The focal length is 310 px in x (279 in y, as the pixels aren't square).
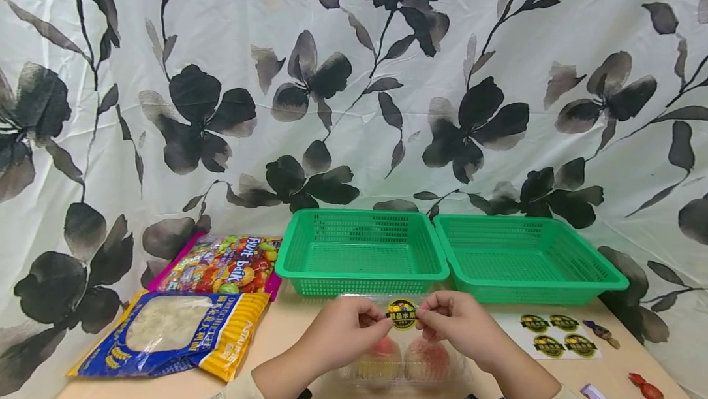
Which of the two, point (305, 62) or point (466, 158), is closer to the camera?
point (305, 62)

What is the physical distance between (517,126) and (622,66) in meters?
0.21

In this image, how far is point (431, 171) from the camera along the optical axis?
724 mm

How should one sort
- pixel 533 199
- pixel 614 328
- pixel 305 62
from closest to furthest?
pixel 305 62
pixel 614 328
pixel 533 199

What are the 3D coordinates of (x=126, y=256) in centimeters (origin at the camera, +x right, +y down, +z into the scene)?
(-41.6, 11.6, 57.4)

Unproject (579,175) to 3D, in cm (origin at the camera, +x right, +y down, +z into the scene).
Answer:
(51.7, -6.0, 68.5)

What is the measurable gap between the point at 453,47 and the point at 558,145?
0.35m

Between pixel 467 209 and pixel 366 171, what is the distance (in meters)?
0.30

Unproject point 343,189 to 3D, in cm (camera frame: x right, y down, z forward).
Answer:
(-2.5, -2.7, 76.3)

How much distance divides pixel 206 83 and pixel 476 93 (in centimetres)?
53.7

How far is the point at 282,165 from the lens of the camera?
2.268 ft

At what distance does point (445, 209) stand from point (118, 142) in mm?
700

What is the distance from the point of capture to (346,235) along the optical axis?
2.724ft

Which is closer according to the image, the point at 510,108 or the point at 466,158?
the point at 510,108

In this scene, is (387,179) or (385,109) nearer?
(385,109)

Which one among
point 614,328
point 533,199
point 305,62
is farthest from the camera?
point 533,199

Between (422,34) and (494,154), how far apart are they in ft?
1.08

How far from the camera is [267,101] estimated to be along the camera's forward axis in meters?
0.63

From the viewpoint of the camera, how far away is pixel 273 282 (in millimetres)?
677

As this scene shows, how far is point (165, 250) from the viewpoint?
0.71 meters

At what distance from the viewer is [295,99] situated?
584 mm

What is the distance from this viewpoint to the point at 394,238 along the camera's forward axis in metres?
0.83

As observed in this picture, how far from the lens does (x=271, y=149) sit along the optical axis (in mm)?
665
